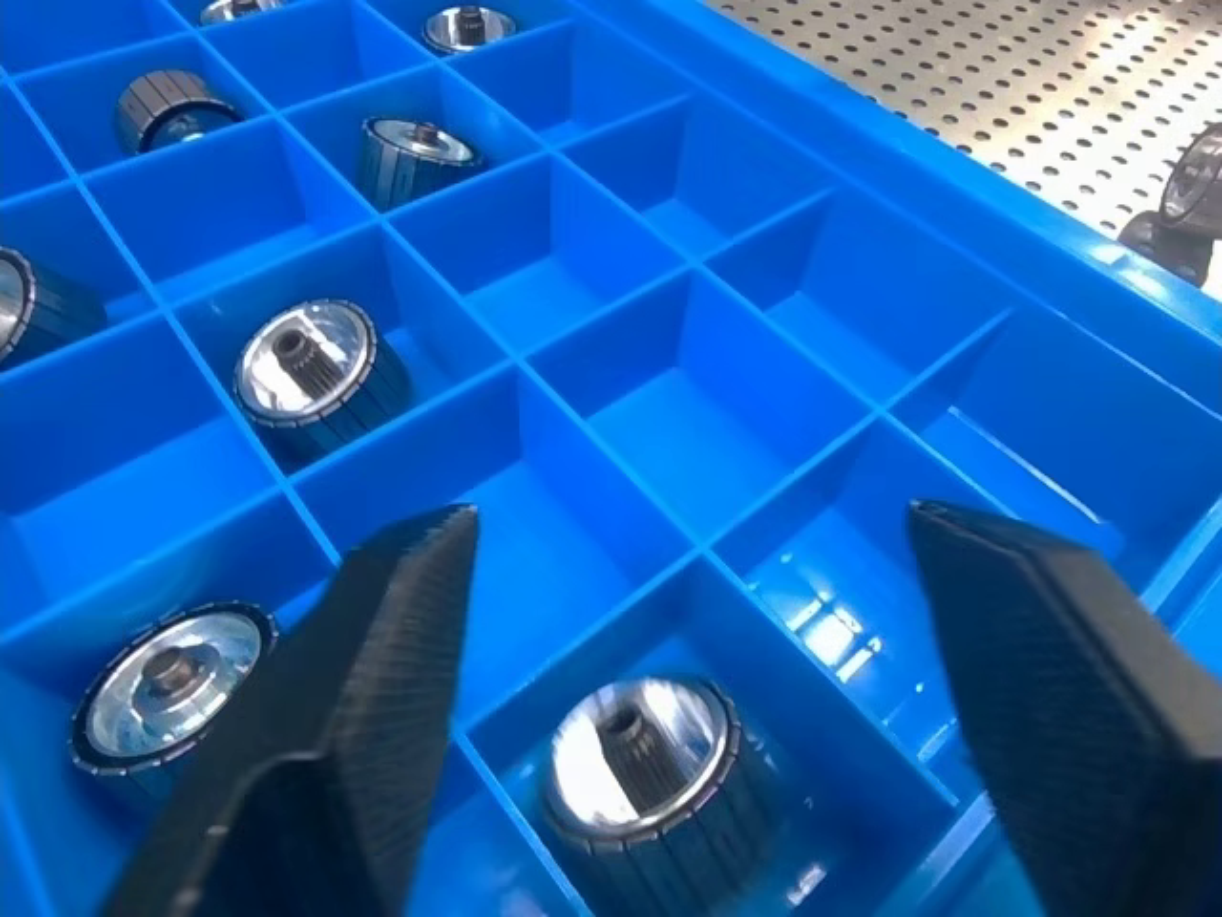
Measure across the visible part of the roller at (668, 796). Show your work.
Actual size: about 4.0 cm
Edges: (541, 796), (776, 796)
Size in pixels = 776 - 541 = 235 px
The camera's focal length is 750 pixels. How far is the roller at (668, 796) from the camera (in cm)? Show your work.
Distance = focal length * actual size / size in pixels = 750 * 4.0 / 235 = 12.8 cm
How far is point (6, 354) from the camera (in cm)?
16.3
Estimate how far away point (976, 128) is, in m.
0.311
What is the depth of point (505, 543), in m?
0.163
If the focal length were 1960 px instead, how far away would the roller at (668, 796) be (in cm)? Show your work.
Distance = focal length * actual size / size in pixels = 1960 * 4.0 / 235 = 33.4 cm
